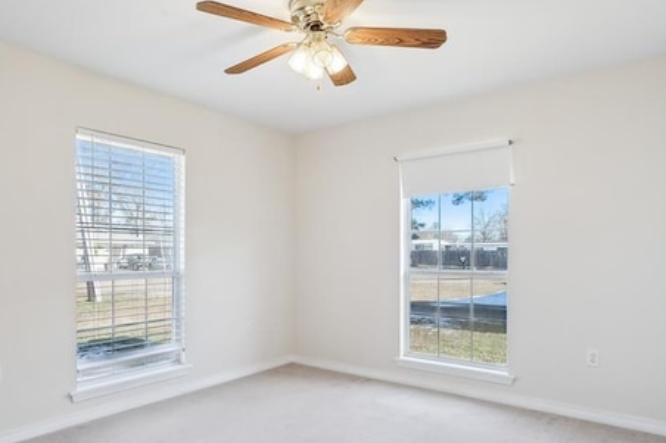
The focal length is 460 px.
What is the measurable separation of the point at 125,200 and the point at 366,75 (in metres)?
2.04

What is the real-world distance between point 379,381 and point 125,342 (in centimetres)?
225

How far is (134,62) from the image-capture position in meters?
3.12

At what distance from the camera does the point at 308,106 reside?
4.15 metres

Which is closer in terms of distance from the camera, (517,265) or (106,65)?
(106,65)

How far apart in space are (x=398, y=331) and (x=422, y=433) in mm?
1333

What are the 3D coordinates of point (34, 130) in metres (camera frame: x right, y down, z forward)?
(-1.97, -0.60, 2.92)

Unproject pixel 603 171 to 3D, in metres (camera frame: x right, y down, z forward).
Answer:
(1.86, -0.34, 3.43)

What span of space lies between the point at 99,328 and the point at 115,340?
0.58ft

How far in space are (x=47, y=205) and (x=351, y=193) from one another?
270 cm

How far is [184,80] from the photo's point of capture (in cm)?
346

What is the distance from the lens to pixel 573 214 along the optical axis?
3.53m

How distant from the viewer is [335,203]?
478 cm

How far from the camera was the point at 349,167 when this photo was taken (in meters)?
4.68

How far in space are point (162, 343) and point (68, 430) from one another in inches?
38.7

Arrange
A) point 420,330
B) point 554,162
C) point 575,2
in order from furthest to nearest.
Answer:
point 420,330
point 554,162
point 575,2

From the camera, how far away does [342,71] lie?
108 inches

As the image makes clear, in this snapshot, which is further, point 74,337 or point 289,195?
point 289,195

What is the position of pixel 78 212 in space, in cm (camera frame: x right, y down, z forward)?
(-181, -6, 315)

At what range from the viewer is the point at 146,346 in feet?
11.7

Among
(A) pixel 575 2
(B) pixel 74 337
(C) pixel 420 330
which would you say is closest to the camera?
(A) pixel 575 2

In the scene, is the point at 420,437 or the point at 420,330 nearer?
the point at 420,437

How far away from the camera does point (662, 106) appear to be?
327 centimetres
